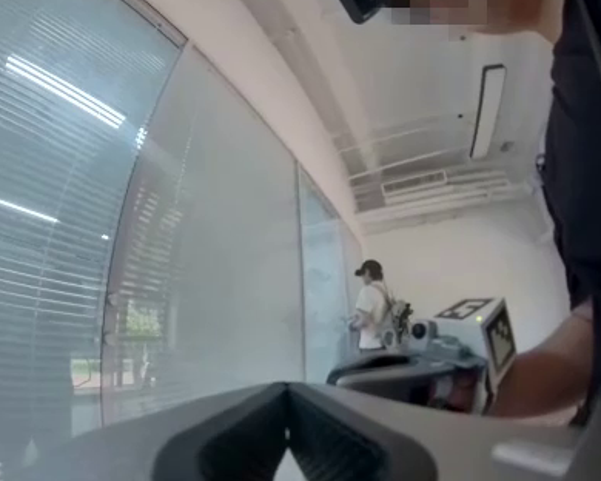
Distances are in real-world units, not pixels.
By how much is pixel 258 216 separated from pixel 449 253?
306.1cm

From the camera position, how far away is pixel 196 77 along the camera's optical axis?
829 mm

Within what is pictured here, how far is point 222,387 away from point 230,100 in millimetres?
1232

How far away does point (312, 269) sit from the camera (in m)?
1.526

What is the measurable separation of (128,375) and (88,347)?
0.376ft

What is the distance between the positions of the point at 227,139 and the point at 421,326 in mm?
1004

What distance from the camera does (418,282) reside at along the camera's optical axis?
308.7cm

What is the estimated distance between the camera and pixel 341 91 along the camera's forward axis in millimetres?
2232

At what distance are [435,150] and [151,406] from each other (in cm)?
366.9

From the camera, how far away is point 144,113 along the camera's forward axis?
0.591 meters

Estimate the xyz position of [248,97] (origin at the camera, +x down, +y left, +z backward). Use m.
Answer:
(-0.791, 0.264, -1.178)

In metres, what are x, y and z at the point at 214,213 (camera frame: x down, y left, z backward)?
(-0.102, 0.303, -0.800)

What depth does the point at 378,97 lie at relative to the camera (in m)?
2.276

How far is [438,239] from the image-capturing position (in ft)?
10.474

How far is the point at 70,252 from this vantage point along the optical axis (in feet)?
1.185

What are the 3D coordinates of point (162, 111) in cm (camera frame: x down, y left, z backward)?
(-44.0, 43.9, -65.2)

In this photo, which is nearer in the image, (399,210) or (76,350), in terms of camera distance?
(76,350)

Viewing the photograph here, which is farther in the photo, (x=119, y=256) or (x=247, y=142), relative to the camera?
(x=247, y=142)

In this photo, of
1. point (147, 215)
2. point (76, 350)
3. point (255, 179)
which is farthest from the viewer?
point (255, 179)

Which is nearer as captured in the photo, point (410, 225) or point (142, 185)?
point (142, 185)

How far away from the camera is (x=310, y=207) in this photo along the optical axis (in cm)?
173.1

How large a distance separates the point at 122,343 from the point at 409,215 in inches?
135.43

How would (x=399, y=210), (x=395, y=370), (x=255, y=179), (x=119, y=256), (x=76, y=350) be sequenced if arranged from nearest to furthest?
(x=395, y=370), (x=76, y=350), (x=119, y=256), (x=255, y=179), (x=399, y=210)
